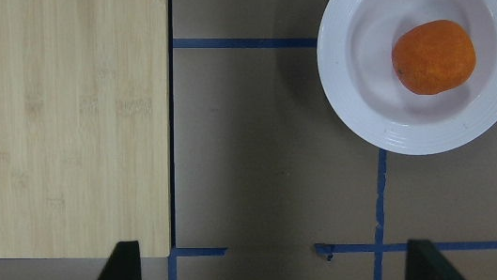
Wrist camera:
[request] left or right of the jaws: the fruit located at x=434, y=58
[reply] Right.
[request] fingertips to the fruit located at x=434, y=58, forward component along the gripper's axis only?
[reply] Approximately 10.3 in.
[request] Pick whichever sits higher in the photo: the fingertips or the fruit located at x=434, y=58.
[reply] The fruit located at x=434, y=58.
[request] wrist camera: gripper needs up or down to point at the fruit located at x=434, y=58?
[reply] Up.
